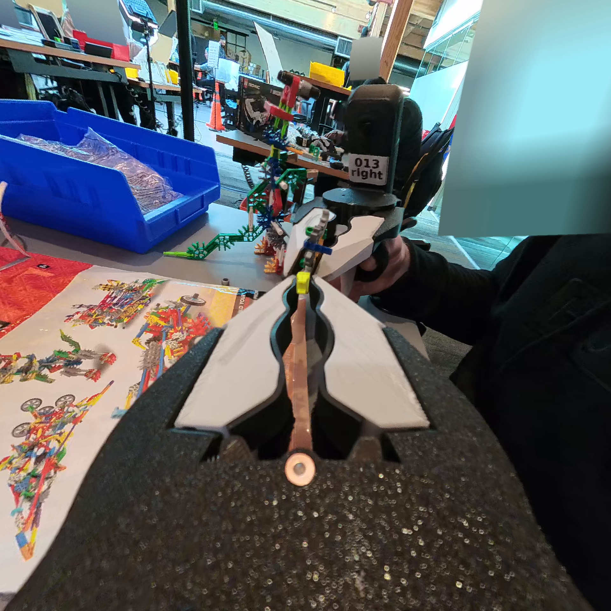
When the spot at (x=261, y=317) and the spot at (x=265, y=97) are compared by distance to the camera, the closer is the spot at (x=261, y=317).
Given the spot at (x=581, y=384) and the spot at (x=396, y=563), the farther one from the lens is the spot at (x=581, y=384).
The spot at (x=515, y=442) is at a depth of 216 mm.
